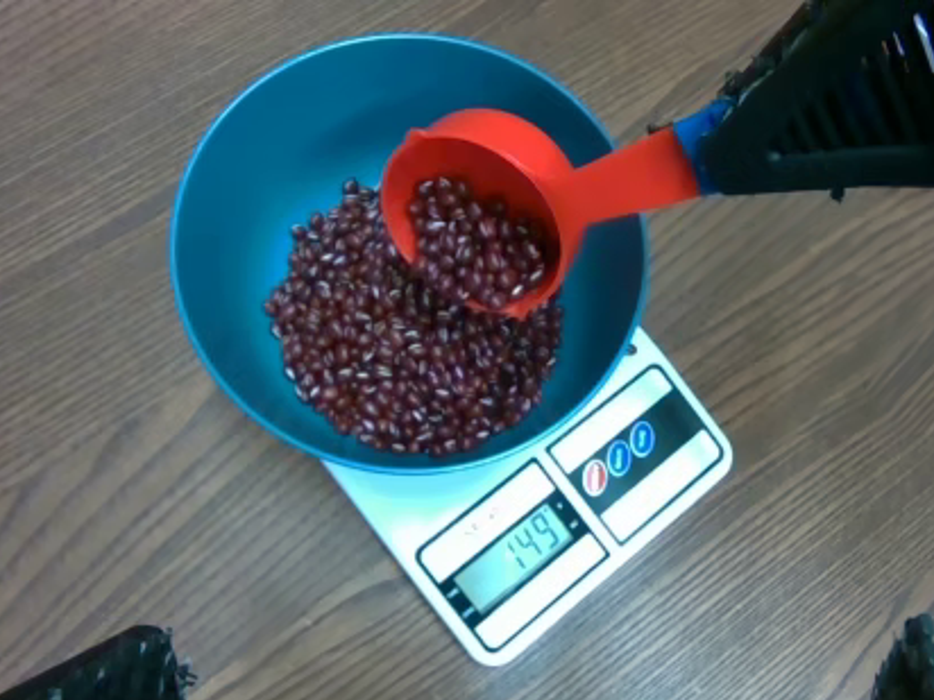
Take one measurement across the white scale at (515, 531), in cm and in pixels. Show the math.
Physical size: about 15.2 cm
Edges: (406, 572), (674, 371)
Apparent size = sqrt((674 - 406)^2 + (572 - 371)^2) = 335 px
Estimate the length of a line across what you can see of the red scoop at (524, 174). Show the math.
Physical size: about 5.0 cm
Edges: (479, 109), (577, 250)
Apparent size = sqrt((577 - 479)^2 + (250 - 109)^2) = 172 px
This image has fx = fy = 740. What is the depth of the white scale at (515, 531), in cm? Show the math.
Distance from the camera = focal length * physical size / apparent size = 740 * 15.2 / 335 = 33.6 cm
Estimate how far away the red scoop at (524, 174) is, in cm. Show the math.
Distance from the camera = focal length * physical size / apparent size = 740 * 5.0 / 172 = 21.5 cm
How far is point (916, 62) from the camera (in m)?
0.151
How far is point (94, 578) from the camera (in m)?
0.315
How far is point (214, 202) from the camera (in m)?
0.269
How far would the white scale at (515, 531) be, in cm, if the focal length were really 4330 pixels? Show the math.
Distance from the camera = focal length * physical size / apparent size = 4330 * 15.2 / 335 = 196.5 cm
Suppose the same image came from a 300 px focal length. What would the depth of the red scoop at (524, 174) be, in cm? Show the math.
Distance from the camera = focal length * physical size / apparent size = 300 * 5.0 / 172 = 8.7 cm
